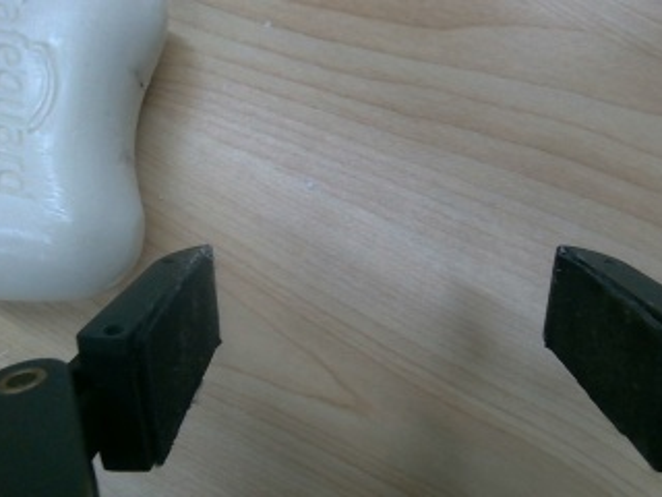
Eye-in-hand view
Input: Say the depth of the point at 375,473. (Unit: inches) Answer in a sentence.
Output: The z-distance from the camera to the point at 375,473 is 5 in.
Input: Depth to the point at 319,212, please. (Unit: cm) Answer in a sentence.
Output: Measured from the camera, the point at 319,212 is 13 cm away.
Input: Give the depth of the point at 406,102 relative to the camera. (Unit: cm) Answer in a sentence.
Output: In this image, the depth of the point at 406,102 is roughly 14 cm.
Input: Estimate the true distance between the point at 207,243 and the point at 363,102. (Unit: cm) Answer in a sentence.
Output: The actual distance between the point at 207,243 and the point at 363,102 is close to 6 cm.
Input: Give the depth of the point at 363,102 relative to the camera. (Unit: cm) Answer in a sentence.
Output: The point at 363,102 appears at a camera distance of 14 cm.
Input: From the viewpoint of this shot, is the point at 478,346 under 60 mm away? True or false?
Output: false
